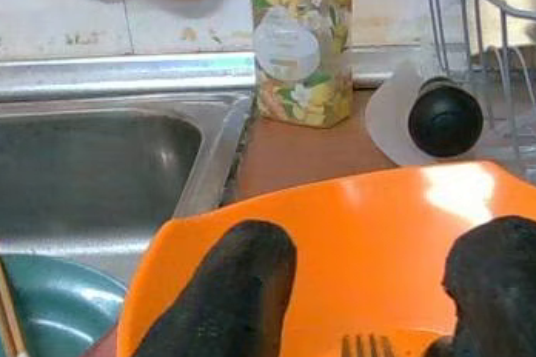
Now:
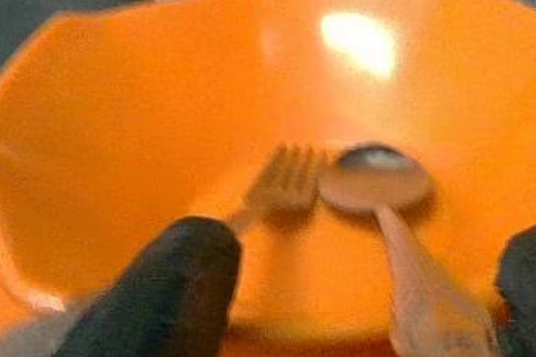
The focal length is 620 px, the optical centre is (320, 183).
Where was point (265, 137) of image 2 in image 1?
[341, 326]
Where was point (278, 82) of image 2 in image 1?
[351, 272]
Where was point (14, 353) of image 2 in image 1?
on the gripper
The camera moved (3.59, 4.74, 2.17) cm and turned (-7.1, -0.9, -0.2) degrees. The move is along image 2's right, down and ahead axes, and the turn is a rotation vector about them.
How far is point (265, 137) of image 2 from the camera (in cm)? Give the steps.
Same point in image 1: (341, 326)
Lens distortion: small
Corrected for the turn = (341, 326) rotated by (7.1, 0.9, 0.2) degrees = (350, 247)
Parallax in y = 247 − 137 = 110 px
Pixels from centre = 247 − 183 = 64 px
Depth = (focal length × move down − pixels from centre × move ahead) / parallax = (620 × 4.74 − 64 × 2.17) / 110 = (2938.8 − 138.88) / 110 = 2799.92 / 110 = 25.5 cm
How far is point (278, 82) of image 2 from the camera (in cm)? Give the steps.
Same point in image 1: (351, 272)
Lens distortion: small
Corrected for the turn = (351, 272) rotated by (7.1, 0.9, 0.2) degrees = (360, 195)
Parallax in y = 195 − 82 = 113 px
Pixels from centre = 195 − 183 = 12 px
Depth = (focal length × move down − pixels from centre × move ahead) / parallax = (620 × 4.74 − 12 × 2.17) / 113 = (2938.8 − 26.04) / 113 = 2912.76 / 113 = 25.8 cm
